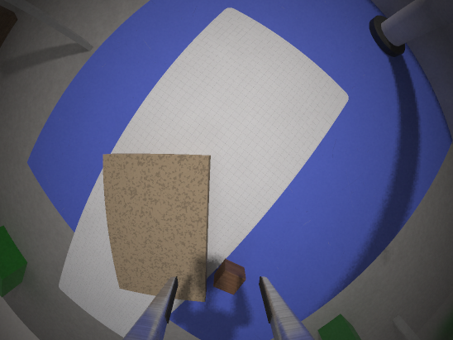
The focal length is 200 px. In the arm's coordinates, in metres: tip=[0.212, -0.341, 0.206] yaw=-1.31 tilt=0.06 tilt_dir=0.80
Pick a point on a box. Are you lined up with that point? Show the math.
Box: at (159, 221)
Where the gripper would land: (221, 215)
Gap right in the image ≈ -0.085 m
Gap up in the image ≈ 0.000 m
Image right, in the arm's axes = (cos(yaw), sin(yaw)) = (cos(-1.31), sin(-1.31)) = (0.258, -0.966)
Image up, in the arm's axes = (-sin(yaw), cos(yaw)) = (0.966, 0.258)
Move = gap right × image right + gap up × image up = -0.085 × (0.258, -0.966) + 0.000 × (0.966, 0.258) = (-0.022, 0.082) m
Target = tip + move = (0.212, -0.341) + (-0.022, 0.082) = (0.190, -0.259) m
Distance to move = √((-0.022)² + 0.082²) = 0.085 m
Lined up (within 0.02 m)? 0.085 ≥ 0.02, so no
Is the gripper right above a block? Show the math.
Block: at (229, 277)
Where the gripper would land: (221, 215)
Gap right in the image ≈ 0.012 m
Gap up in the image ≈ -0.084 m
Image right, in the arm's axes = (cos(yaw), sin(yaw)) = (cos(-1.31), sin(-1.31)) = (0.258, -0.966)
Image up, in the arm's axes = (-sin(yaw), cos(yaw)) = (0.966, 0.258)
Move = gap right × image right + gap up × image up = 0.012 × (0.258, -0.966) + (-0.084) × (0.966, 0.258) = (-0.078, -0.033) m
Target = tip + move = (0.212, -0.341) + (-0.078, -0.033) = (0.134, -0.374) m
Distance to move = √((-0.078)² + (-0.033)²) = 0.085 m
Lined up (within 0.02 m)? 0.085 ≥ 0.02, so no
